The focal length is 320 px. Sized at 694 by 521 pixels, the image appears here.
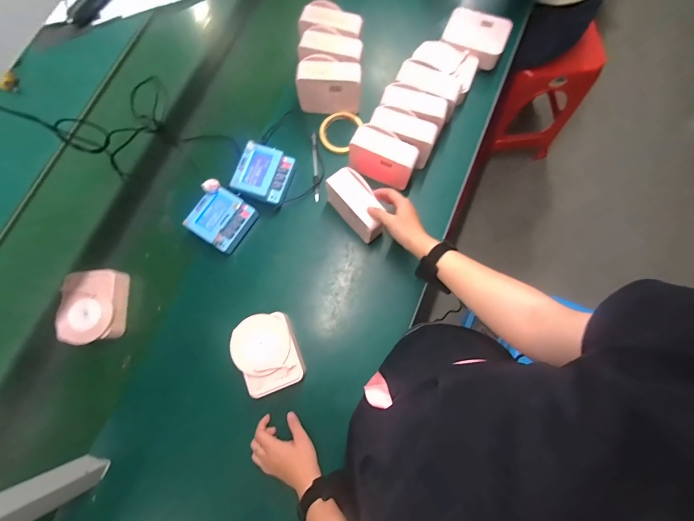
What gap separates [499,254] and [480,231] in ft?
0.506

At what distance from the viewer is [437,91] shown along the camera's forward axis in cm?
62.1

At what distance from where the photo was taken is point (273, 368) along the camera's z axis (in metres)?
0.554

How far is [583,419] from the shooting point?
0.627 feet

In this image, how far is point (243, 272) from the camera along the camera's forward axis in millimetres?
650

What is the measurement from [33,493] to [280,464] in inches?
13.78

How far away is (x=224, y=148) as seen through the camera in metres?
0.689

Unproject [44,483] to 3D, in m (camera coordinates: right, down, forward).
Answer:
(-0.454, 0.335, 0.485)

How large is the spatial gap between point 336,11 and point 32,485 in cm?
95.4

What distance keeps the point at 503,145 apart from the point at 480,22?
82.9 centimetres

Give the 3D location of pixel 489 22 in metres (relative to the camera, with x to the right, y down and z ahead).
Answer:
(0.302, -0.503, 0.683)

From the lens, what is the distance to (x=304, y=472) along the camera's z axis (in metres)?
0.502

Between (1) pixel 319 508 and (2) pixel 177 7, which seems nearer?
(1) pixel 319 508

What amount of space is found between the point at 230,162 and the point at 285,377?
0.448 m

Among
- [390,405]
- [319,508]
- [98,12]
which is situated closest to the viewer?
[390,405]

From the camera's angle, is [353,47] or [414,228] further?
[353,47]

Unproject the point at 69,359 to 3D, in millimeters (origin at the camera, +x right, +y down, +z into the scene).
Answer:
(-561, 201, 652)

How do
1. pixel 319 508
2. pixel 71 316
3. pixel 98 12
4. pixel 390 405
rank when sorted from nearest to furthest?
1. pixel 390 405
2. pixel 319 508
3. pixel 71 316
4. pixel 98 12

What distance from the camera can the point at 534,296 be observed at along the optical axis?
1.319ft

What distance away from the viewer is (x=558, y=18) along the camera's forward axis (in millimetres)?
905

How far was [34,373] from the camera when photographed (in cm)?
62.7

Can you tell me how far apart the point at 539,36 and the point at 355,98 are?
0.704 meters

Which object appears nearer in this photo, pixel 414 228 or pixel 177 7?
pixel 414 228
